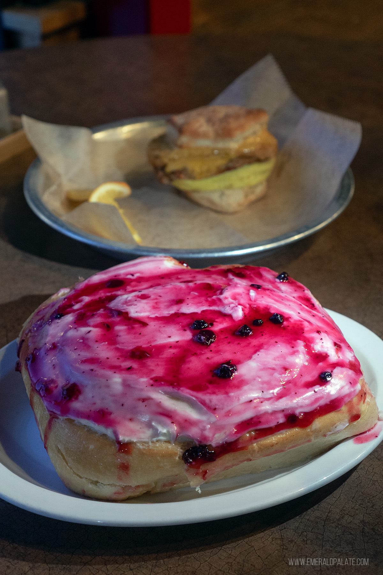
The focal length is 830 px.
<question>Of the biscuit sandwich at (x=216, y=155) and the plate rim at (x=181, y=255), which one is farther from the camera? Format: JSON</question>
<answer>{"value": "biscuit sandwich"}</answer>
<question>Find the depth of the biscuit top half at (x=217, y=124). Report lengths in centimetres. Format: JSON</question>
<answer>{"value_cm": 66.9}</answer>
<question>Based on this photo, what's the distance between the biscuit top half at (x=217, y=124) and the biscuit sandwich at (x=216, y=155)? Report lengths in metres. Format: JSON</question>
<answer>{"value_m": 0.026}</answer>
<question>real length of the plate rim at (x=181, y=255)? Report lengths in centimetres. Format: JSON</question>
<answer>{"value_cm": 20.8}</answer>
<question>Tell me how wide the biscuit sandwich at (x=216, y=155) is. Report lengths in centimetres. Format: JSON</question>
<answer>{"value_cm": 10.2}</answer>
